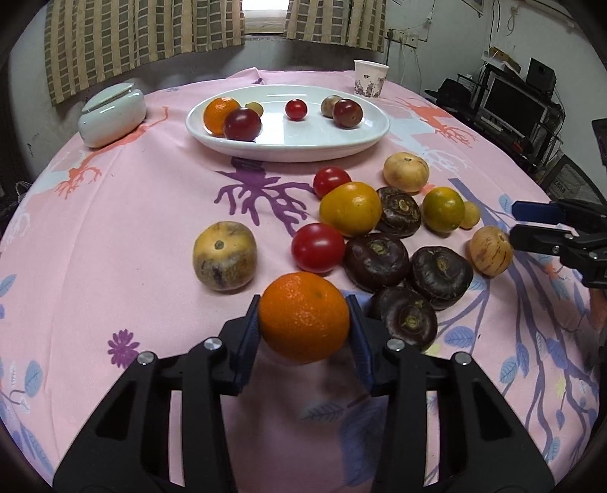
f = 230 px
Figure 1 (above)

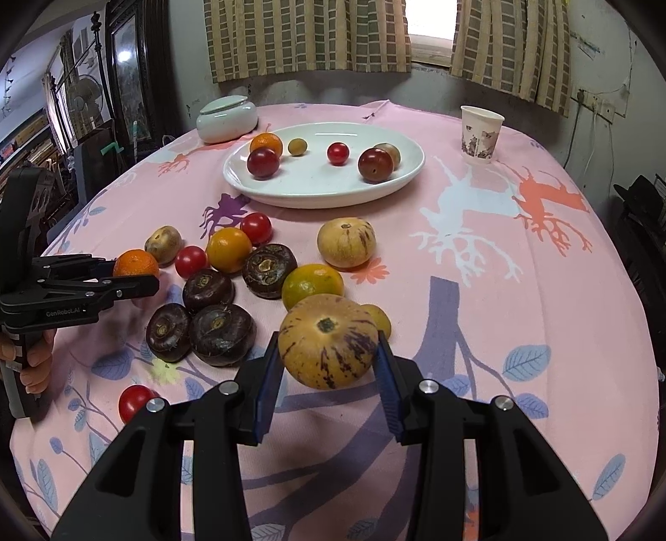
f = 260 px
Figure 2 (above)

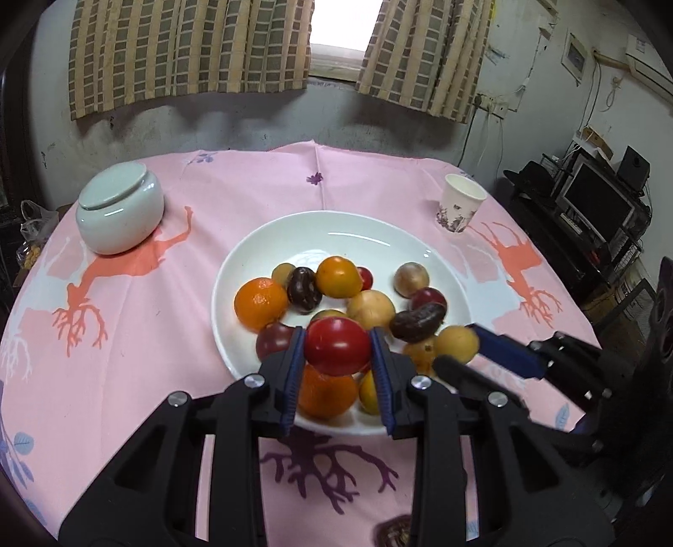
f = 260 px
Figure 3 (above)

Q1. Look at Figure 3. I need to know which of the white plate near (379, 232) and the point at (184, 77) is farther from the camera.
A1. The point at (184, 77).

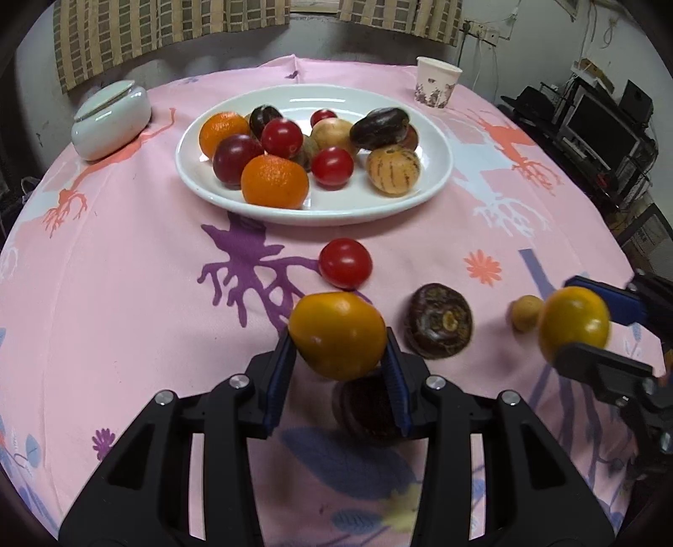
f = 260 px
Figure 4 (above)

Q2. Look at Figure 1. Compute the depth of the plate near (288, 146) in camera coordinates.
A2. Approximately 17.6 centimeters.

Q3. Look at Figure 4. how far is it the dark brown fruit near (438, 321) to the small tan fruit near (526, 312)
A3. The distance is about 7.6 centimeters.

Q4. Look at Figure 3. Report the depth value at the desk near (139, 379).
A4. The camera is 16.0 centimeters from the desk near (139, 379).

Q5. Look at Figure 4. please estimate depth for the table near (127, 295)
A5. That's 13.3 centimeters.

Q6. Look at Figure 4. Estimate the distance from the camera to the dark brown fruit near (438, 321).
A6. I'd say 12.8 centimeters.

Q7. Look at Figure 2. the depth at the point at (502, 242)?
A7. About 21.1 centimeters from the camera.

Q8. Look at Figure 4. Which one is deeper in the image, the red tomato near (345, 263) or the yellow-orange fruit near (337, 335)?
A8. My answer is the red tomato.

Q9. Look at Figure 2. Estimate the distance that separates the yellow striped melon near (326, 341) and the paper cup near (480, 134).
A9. It comes to 38.0 centimeters.

